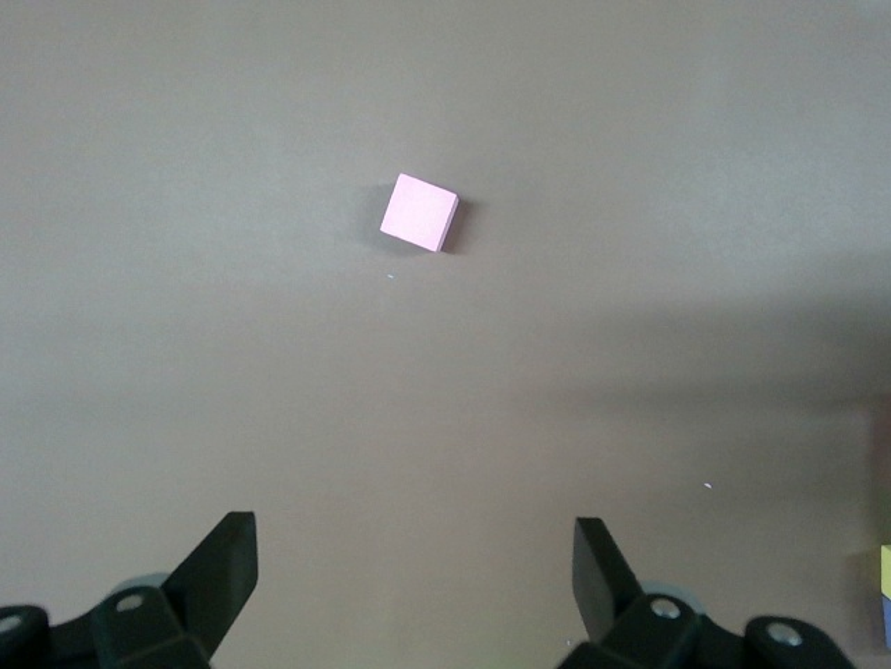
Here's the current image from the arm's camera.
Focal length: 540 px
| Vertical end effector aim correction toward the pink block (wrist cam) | up |
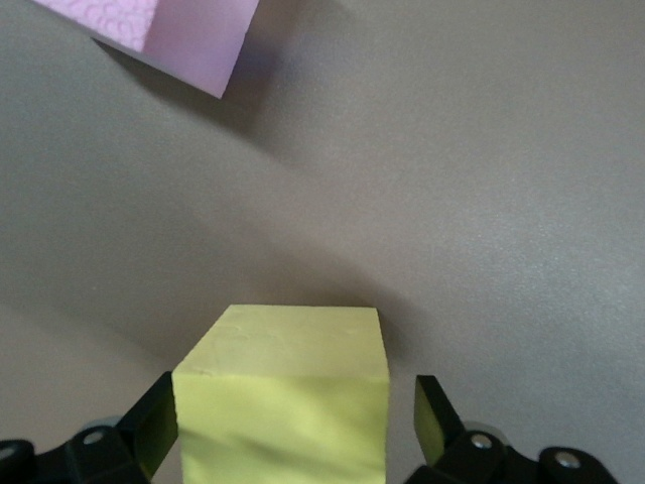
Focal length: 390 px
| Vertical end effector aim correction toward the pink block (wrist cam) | up |
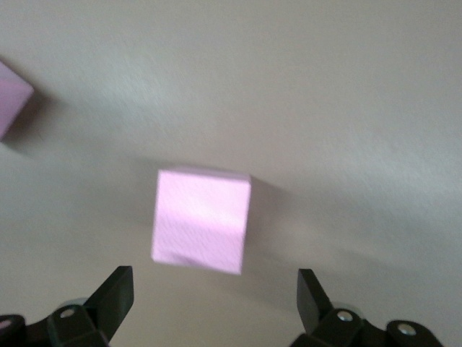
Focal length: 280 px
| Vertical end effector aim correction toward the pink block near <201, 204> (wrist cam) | up |
